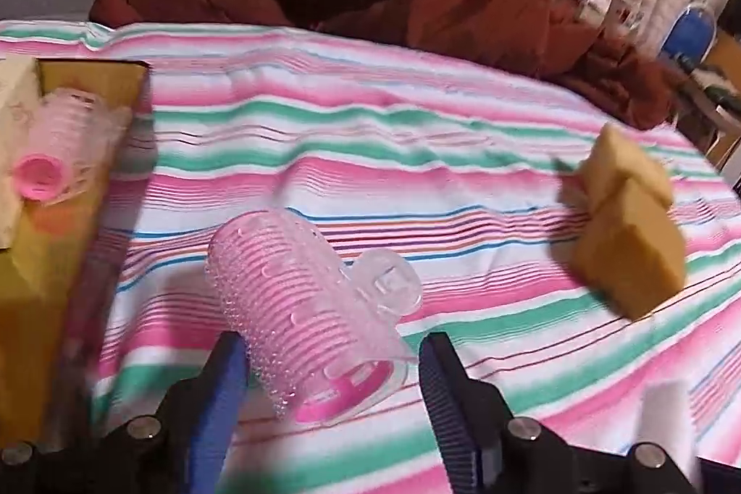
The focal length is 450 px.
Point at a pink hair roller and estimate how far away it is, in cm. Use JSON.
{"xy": [305, 311], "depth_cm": 11.0}
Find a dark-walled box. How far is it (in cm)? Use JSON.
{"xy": [88, 298], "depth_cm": 12.6}
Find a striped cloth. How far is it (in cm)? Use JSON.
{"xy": [415, 166], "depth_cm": 29.5}
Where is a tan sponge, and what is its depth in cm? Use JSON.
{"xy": [627, 233], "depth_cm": 23.1}
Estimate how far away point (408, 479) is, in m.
0.155
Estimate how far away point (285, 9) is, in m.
0.581
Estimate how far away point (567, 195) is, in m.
0.332
